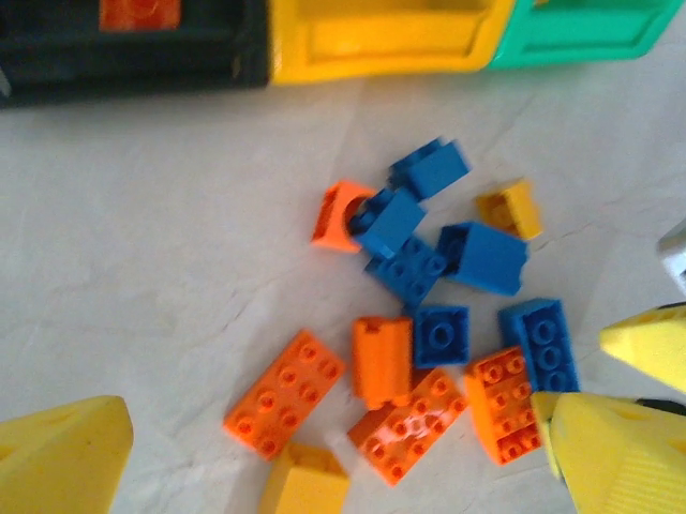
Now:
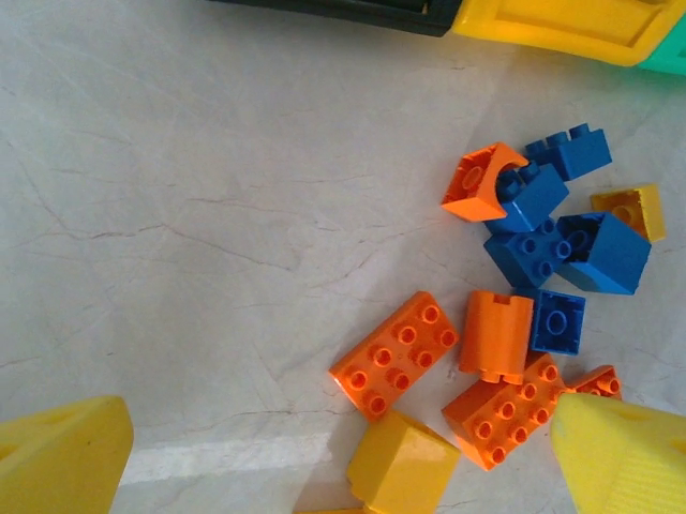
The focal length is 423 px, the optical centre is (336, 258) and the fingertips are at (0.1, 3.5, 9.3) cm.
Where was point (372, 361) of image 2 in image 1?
[259, 405]
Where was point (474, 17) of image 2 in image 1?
[288, 64]
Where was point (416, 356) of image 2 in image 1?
[301, 393]
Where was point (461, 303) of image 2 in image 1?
[348, 331]
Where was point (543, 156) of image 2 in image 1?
[399, 179]
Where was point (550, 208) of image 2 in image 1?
[408, 231]
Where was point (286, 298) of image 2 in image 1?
[167, 361]
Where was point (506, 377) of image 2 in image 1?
[391, 400]
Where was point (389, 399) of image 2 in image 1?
[280, 439]
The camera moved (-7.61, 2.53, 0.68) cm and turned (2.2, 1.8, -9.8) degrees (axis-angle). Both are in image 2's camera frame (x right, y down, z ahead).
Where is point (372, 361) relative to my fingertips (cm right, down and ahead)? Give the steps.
Match in image 1: (259, 405)
Lens distortion: small
Without the rotation = (259, 405) rotated by (-2.2, -1.8, 9.8) degrees = (218, 408)
Parallax in x = 218 - 372 = -154 px
Pixels from centre = 218 - 336 = -118 px
Depth = (focal length · move right - pixels from centre · move ahead) / parallax = (423 · (-7.61) - (-118) · 0.68) / (-154) = (-3219.03 - (-80.24)) / (-154) = -3138.79 / (-154) = 20.4 cm
Right of the camera = (x - centre x) · depth / focal length = (372 - 336) · 20.4 / 423 = 1.7 cm
Down from the camera = (y - centre y) · depth / focal length = (361 - 258) · 20.4 / 423 = 5.0 cm
From the fingertips = (right, down, depth) - fingertips = (1.7, 5.0, 20.4) - (0.1, 3.5, 9.3) = (1.6, 1.5, 11.1) cm
Between the fingers? no
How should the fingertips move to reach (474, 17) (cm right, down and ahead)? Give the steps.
Match in image 1: (288, 64)
Lens distortion: small
Without the rotation = (288, 64) rotated by (-2.2, -1.8, 9.8) degrees = (307, 76)
Parallax in x = 307 - 474 = -167 px
Pixels from centre = 307 - 336 = -29 px
Depth = (focal length · move right - pixels from centre · move ahead) / parallax = (423 · (-7.61) - (-29) · 0.68) / (-167) = (-3219.03 - (-19.72)) / (-167) = -3199.31 / (-167) = 19.2 cm
Right of the camera ≈ 6.3 cm
Down from the camera ≈ -11.1 cm
From the fingertips = (right, down, depth) - fingertips = (6.3, -11.1, 19.2) - (0.1, 3.5, 9.3) = (6.2, -14.6, 9.9) cm
Between the fingers? no
